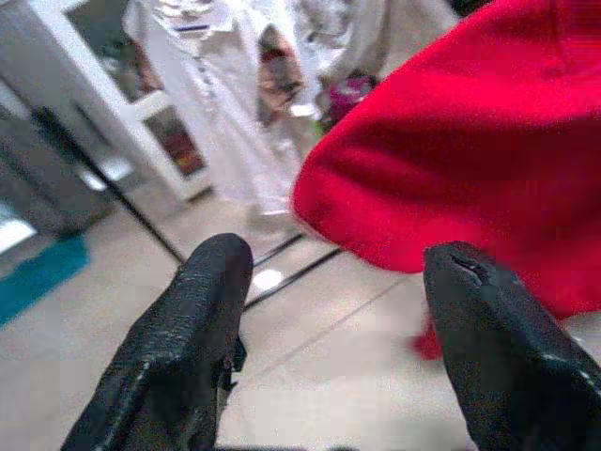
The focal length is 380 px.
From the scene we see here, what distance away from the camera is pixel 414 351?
0.864 m

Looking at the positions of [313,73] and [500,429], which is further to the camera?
[313,73]

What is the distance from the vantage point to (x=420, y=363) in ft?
2.771

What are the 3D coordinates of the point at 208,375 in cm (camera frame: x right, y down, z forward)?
(-1.7, 2.6, 6.7)

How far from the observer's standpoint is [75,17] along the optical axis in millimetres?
1027

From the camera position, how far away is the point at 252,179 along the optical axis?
0.904 metres

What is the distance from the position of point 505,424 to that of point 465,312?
2.0 centimetres

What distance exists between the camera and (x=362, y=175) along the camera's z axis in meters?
0.167

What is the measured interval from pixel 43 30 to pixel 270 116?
760 mm

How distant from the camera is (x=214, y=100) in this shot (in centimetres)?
78.7

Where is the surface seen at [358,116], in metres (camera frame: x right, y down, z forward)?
(0.021, -0.044, 0.154)

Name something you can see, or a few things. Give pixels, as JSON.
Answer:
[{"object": "red cloth", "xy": [470, 149]}]

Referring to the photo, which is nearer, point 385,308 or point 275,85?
point 275,85

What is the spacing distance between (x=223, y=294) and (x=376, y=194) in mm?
109

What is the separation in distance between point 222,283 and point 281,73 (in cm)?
67.1

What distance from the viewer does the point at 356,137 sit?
157 millimetres

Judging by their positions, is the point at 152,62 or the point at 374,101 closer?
the point at 374,101

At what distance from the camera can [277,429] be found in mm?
841
